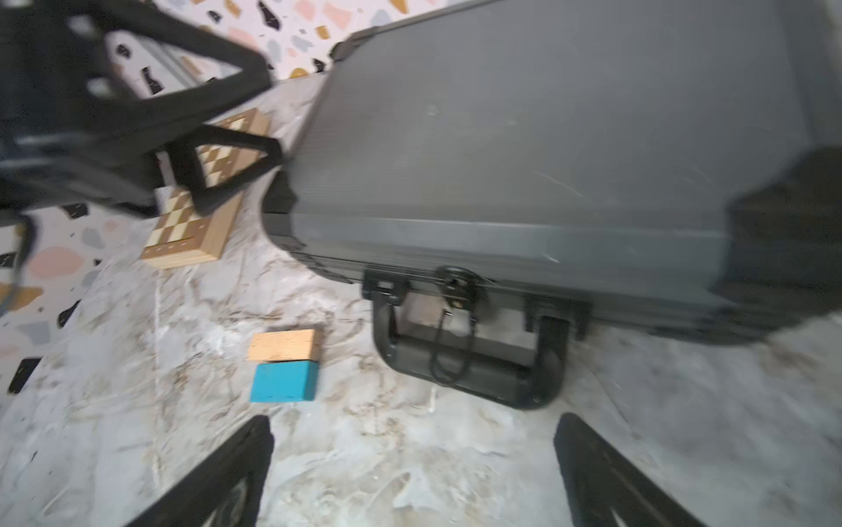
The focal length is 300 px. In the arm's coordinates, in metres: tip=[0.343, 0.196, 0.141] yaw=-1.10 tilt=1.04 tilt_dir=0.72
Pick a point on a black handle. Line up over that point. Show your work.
Black handle: at (522, 387)
Going straight down, the gripper lands at: (489, 438)
Error right in the image ≈ 0.028 m
Error up in the image ≈ 0.026 m
Image right, in the arm's axes = (cos(yaw), sin(yaw)) = (cos(-1.10), sin(-1.10)) = (0.454, -0.891)
Image up, in the arm's axes = (-sin(yaw), cos(yaw)) = (0.891, 0.454)
Move = error right * image right + error up * image up = 0.028 * (0.454, -0.891) + 0.026 * (0.891, 0.454) = (0.036, -0.013) m
New position = tip + move = (0.343, 0.196) + (0.036, -0.013) = (0.379, 0.183) m
Distance to move = sqrt(0.036^2 + (-0.013)^2) = 0.038 m
Lined up already (within 0.02 m)? 0.038 >= 0.02, so no
